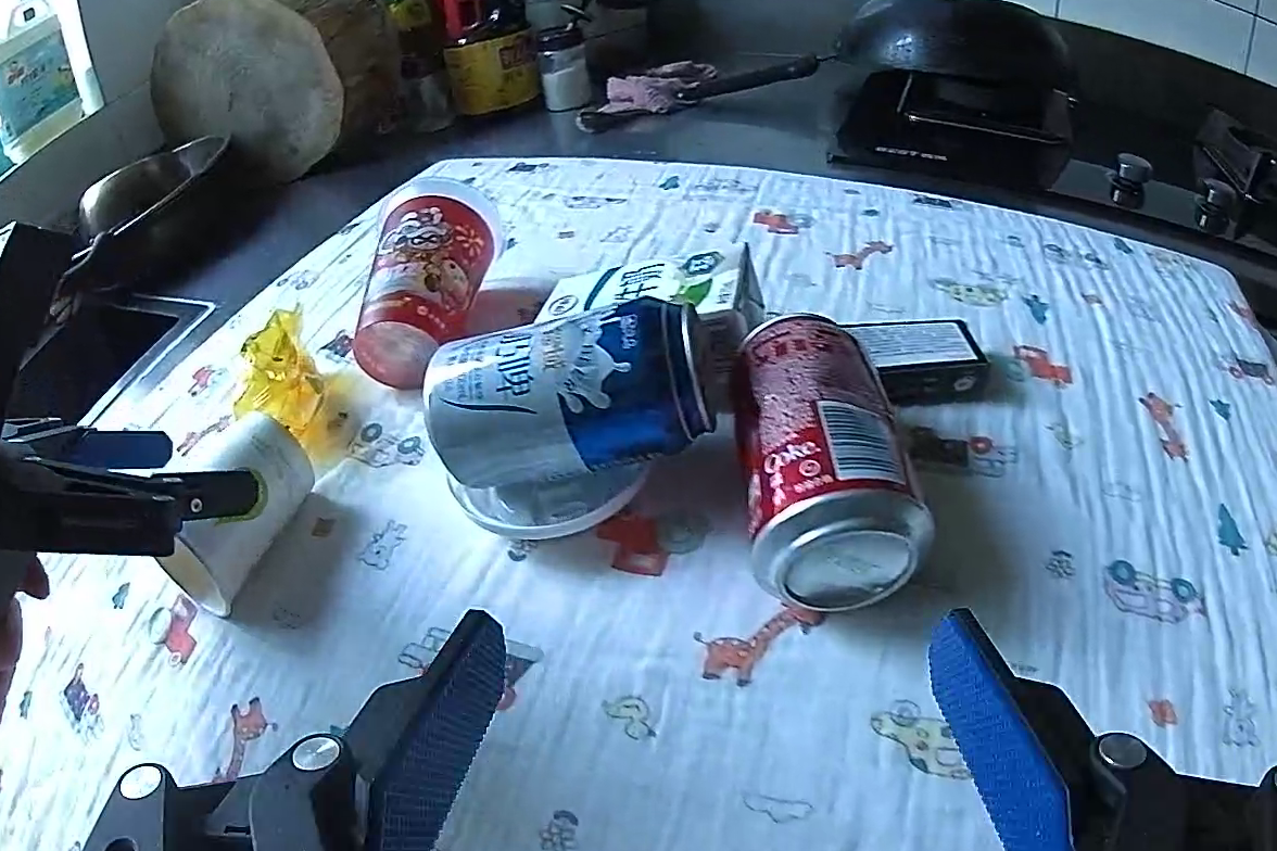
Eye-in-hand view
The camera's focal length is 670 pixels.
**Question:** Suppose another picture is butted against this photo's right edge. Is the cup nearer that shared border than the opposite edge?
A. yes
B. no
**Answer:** B

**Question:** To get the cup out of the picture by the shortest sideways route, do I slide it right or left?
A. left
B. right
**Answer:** A

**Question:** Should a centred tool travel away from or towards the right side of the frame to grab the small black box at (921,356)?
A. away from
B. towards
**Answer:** B

